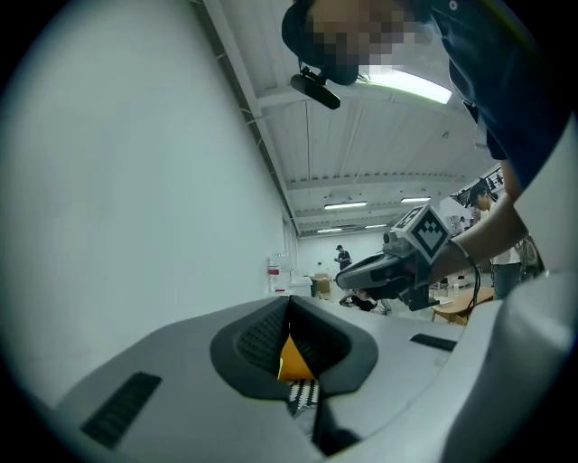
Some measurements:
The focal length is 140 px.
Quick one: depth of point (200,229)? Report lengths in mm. Roughly 547 millimeters.
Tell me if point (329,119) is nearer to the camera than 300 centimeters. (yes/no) Yes.
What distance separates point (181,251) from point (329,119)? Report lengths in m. Roughly 2.426 meters.
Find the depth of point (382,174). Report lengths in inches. Roughly 112.5 inches.
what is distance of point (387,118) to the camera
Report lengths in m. Roughly 1.486 meters.
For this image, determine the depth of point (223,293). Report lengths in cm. Roughly 67.1 centimeters.
